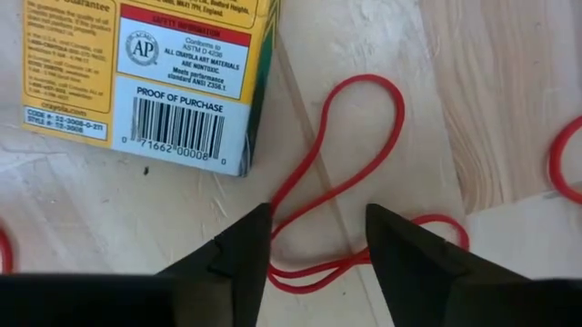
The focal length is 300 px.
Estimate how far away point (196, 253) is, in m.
0.07
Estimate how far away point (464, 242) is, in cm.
10.5
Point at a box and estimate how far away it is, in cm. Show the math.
Pixel: (146, 68)
Edge pixels: (24, 88), (265, 88)
Size in pixels = 265 − 24 = 241 px
Actual size ≈ 6.8 cm
Depth = focal length × actual size / size in pixels = 300 × 6.8 / 241 = 8.5 cm
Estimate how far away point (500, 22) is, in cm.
8.5
